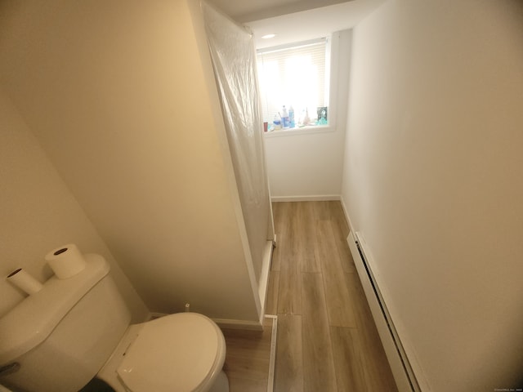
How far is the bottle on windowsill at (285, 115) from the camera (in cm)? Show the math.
Edge pixels: (284, 105), (285, 128)
Real span ≈ 27.9 cm
Span in pixels = √((285 − 284)² + (128 − 105)²) = 23 px
Focal length ≈ 180 px
Distance from the camera = focal length × real span ÷ span in pixels = 180 × 27.9 ÷ 23 = 218.3 cm
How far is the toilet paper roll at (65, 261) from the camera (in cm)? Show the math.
Edge pixels: (51, 270), (81, 252)
Real span ≈ 14.5 cm
Span in pixels = √((81 − 51)² + (270 − 252)²) = 35 px
Distance from the camera = focal length × real span ÷ span in pixels = 180 × 14.5 ÷ 35 = 74.6 cm
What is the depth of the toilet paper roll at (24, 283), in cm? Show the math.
Edge pixels: (12, 271), (37, 292)
Real span ≈ 12.9 cm
Span in pixels = √((37 − 12)² + (292 − 271)²) = 33 px
Distance from the camera = focal length × real span ÷ span in pixels = 180 × 12.9 ÷ 33 = 70.4 cm
